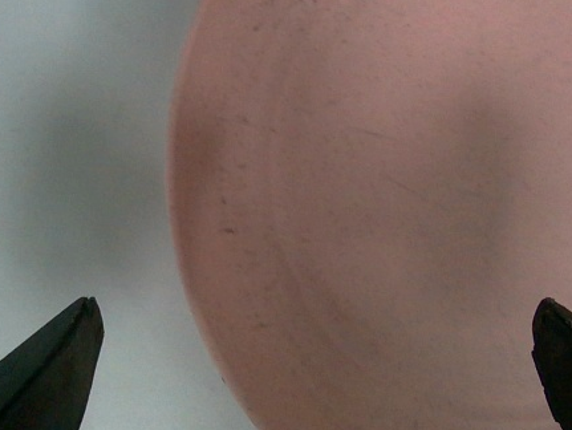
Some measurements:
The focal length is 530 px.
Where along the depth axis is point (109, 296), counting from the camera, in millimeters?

The depth is 158 millimeters.

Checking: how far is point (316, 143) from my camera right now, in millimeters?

It's roughly 167 millimeters from the lens.

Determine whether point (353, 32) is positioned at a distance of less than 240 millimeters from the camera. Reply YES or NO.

YES

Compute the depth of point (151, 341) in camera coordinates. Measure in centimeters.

Point (151, 341) sits about 15.9 centimeters away.

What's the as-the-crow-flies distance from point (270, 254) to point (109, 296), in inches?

Roughly 2.0 inches.

